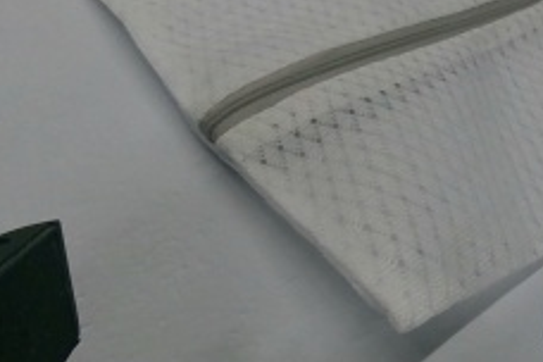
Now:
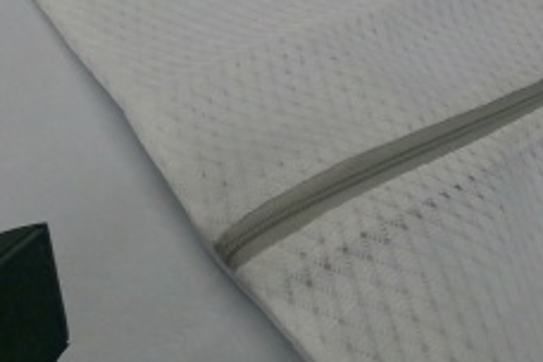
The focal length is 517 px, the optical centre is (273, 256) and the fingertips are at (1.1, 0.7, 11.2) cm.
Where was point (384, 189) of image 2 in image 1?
[353, 74]
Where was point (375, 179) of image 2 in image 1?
[345, 67]
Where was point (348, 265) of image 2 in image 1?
[316, 132]
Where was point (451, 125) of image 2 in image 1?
[421, 27]
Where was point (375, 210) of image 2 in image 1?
[343, 90]
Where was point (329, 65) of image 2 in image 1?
out of view
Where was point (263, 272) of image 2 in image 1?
[239, 140]
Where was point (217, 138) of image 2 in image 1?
[204, 41]
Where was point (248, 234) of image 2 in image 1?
[227, 110]
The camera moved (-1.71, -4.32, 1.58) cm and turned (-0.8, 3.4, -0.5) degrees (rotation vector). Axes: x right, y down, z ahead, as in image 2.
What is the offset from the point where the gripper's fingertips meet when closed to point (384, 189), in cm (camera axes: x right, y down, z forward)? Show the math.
In image 1: (353, 74)
Lens distortion: small
With the camera's turn undone = (353, 74) rotated by (0.8, -3.4, 0.5) degrees = (324, 68)
Disparity in y = 68 - 189 = -121 px
Pixels from centre = 68 - 256 = -188 px
Depth = (focal length * move down - pixels from centre * move ahead) / disparity = (517 * (-4.32) - (-188) * 1.58) / (-121) = (-2233.44 - (-297.04)) / (-121) = -1936.4 / (-121) = 16.0 cm
Right of the camera = (x - centre x) * depth / focal length = (384 - 273) * 16.0 / 517 = 3.4 cm
Down from the camera = (y - centre y) * depth / focal length = (189 - 256) * 16.0 / 517 = -2.1 cm
Offset = (right, down, depth) - fingertips = (3.4, -2.1, 16.0) - (1.1, 0.7, 11.2) = (2.3, -2.8, 4.8) cm
Between the fingers? no
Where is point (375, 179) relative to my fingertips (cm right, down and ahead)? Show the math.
In image 1: (345, 67)
Lens distortion: small
With the camera's turn undone = (345, 67) rotated by (0.8, -3.4, 0.5) degrees = (316, 61)
Disparity in y = 61 - 179 = -118 px
Pixels from centre = 61 - 256 = -195 px
Depth = (focal length * move down - pixels from centre * move ahead) / disparity = (517 * (-4.32) - (-195) * 1.58) / (-118) = (-2233.44 - (-308.1)) / (-118) = -1925.34 / (-118) = 16.3 cm
Right of the camera = (x - centre x) * depth / focal length = (375 - 273) * 16.3 / 517 = 3.2 cm
Down from the camera = (y - centre y) * depth / focal length = (179 - 256) * 16.3 / 517 = -2.4 cm
Offset = (right, down, depth) - fingertips = (3.2, -2.4, 16.3) - (1.1, 0.7, 11.2) = (2.1, -3.1, 5.1) cm
Between the fingers? no
